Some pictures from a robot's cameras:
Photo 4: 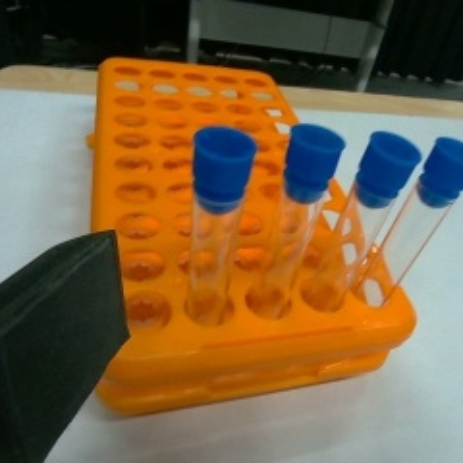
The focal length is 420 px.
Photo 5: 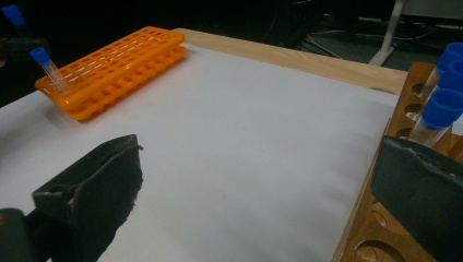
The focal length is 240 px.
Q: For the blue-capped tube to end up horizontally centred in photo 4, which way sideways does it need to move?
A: left
